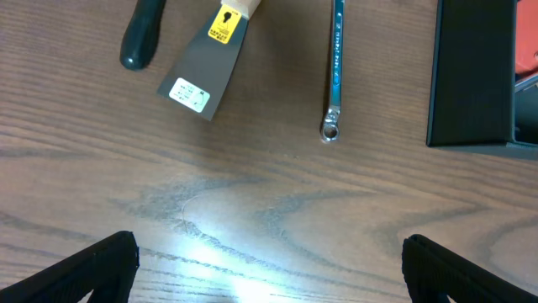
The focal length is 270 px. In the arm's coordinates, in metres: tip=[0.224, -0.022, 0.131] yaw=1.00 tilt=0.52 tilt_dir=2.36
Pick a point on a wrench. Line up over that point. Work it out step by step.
Wrench: at (329, 127)
Where the gripper would land: (250, 199)
Gap right in the image: about 0.069 m
Gap up in the image: about 0.063 m
Image right, in the arm's axes = (cos(yaw), sin(yaw)) = (cos(1.00), sin(1.00)) = (0.540, 0.841)
Image up, in the arm's axes = (-sin(yaw), cos(yaw)) = (-0.841, 0.540)
Move = gap right * image right + gap up * image up = 0.069 * (0.540, 0.841) + 0.063 * (-0.841, 0.540) = (-0.016, 0.092) m
New position = tip + move = (0.224, -0.022) + (-0.016, 0.092) = (0.208, 0.070) m
Distance to move = sqrt((-0.016)^2 + 0.092^2) = 0.093 m
Lined up before the move (within 0.02 m)? 0.093 >= 0.02, so no
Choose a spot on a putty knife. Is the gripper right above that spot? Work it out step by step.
Putty knife: at (195, 82)
Where the gripper would land: (250, 199)
Gap right in the image: about -0.047 m
Gap up in the image: about 0.098 m
Image right, in the arm's axes = (cos(yaw), sin(yaw)) = (cos(1.00), sin(1.00)) = (0.540, 0.841)
Image up, in the arm's axes = (-sin(yaw), cos(yaw)) = (-0.841, 0.540)
Move = gap right * image right + gap up * image up = -0.047 * (0.540, 0.841) + 0.098 * (-0.841, 0.540) = (-0.108, 0.013) m
New position = tip + move = (0.224, -0.022) + (-0.108, 0.013) = (0.116, -0.009) m
Distance to move = sqrt((-0.108)^2 + 0.013^2) = 0.109 m
Lined up (within 0.02 m)? 0.109 >= 0.02, so no
